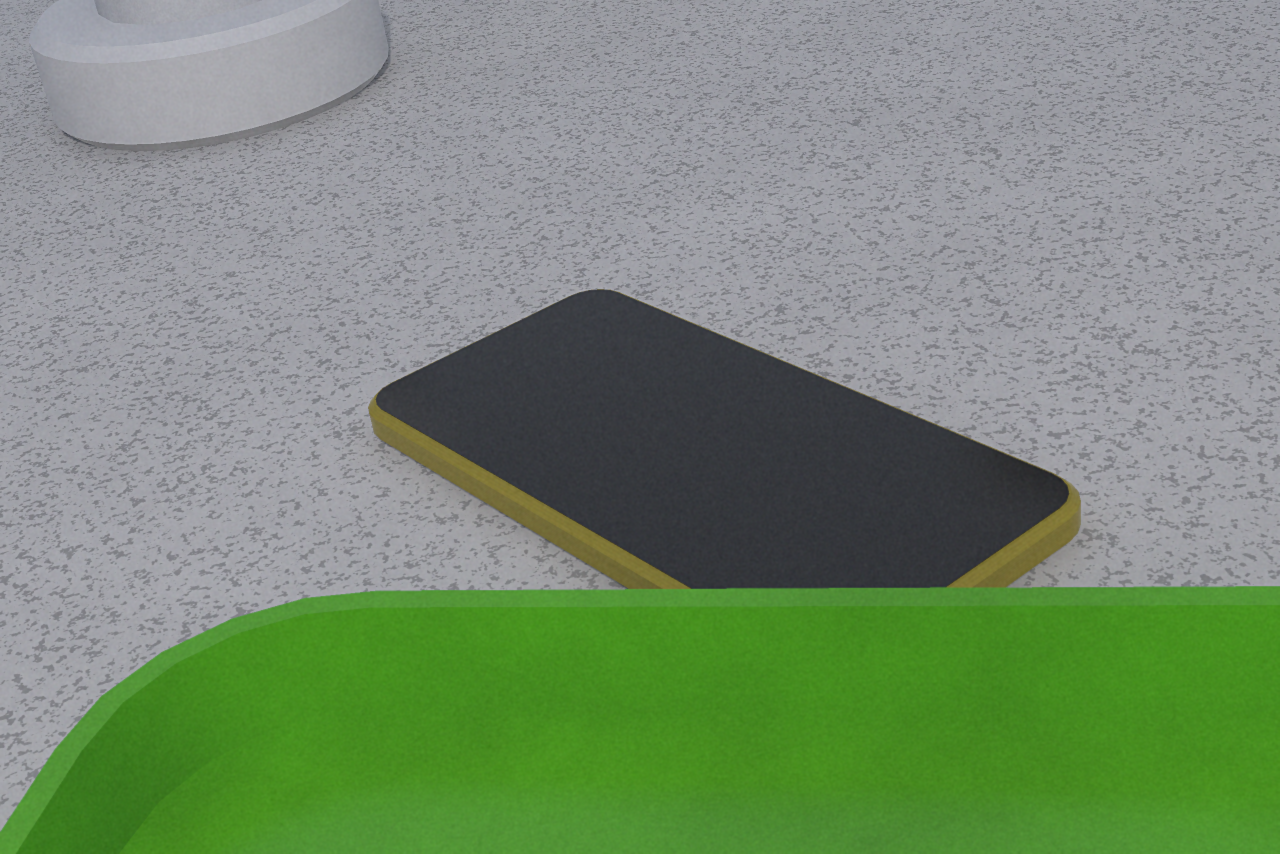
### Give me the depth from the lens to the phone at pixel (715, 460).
33.8 centimetres

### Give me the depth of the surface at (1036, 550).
30.5 centimetres

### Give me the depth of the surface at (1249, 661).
26.0 centimetres

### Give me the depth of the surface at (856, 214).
44.6 centimetres

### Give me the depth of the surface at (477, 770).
27.7 centimetres

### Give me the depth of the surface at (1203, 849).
24.3 centimetres

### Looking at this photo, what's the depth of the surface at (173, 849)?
27.1 centimetres

